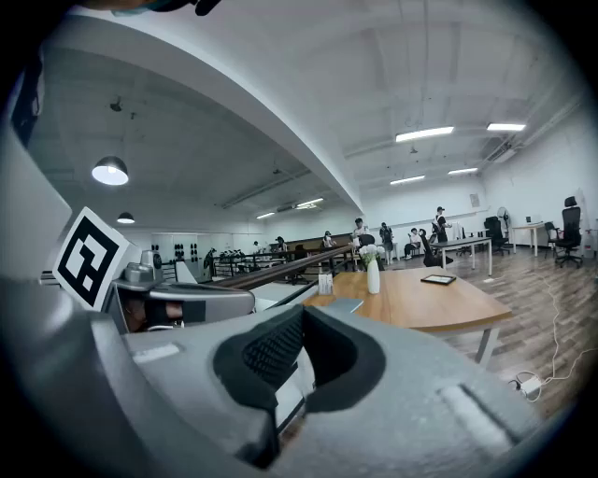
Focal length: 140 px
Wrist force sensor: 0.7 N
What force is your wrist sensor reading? My wrist force sensor reads 0.7 N.
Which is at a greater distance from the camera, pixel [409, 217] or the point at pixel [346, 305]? pixel [409, 217]
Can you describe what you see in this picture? I see a wide fisheye view of a large white room with a wooden table holding a vase of flowers, people and office chairs in the background, and my grey gripper with black pads up close.
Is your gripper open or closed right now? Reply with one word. Open
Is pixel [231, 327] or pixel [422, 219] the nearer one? pixel [231, 327]
